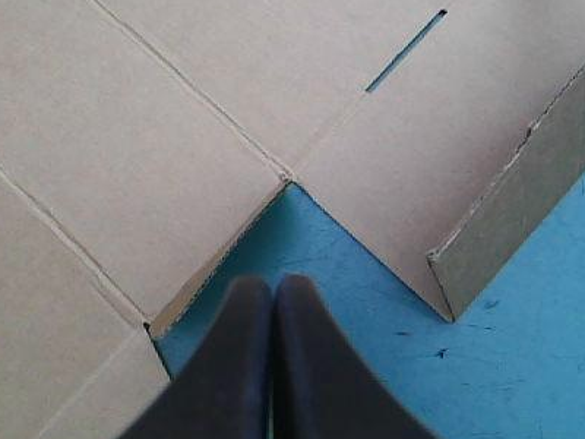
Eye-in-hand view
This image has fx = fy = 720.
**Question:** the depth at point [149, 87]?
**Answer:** 38 cm

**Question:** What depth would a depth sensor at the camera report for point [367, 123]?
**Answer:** 37 cm

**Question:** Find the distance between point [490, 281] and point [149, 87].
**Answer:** 20 cm

